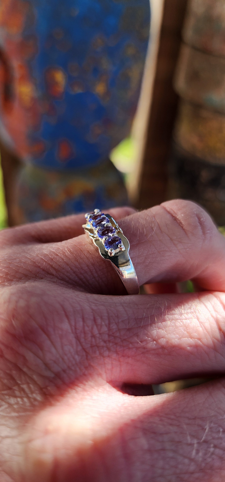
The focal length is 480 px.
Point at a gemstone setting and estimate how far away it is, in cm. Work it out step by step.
Pixel: (104, 232)
Opposite edges: (88, 212), (120, 251)
Span in pixels = √((120 − 88)² + (251 − 212)²) = 50 px
Real span ≈ 1.0 cm
Distance = focal length × real span ÷ span in pixels = 480 × 1.0 ÷ 50 = 9.6 cm
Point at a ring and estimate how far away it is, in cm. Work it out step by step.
Pixel: (112, 246)
Opposite edges: (94, 211), (138, 293)
Span in pixels = √((138 − 94)² + (293 − 211)²) = 93 px
Real span ≈ 1.9 cm
Distance = focal length × real span ÷ span in pixels = 480 × 1.9 ÷ 93 = 9.8 cm
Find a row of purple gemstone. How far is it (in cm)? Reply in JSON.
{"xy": [105, 230], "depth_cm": 9.9}
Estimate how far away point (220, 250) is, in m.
0.10
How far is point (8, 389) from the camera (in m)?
0.08
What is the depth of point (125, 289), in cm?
9.8
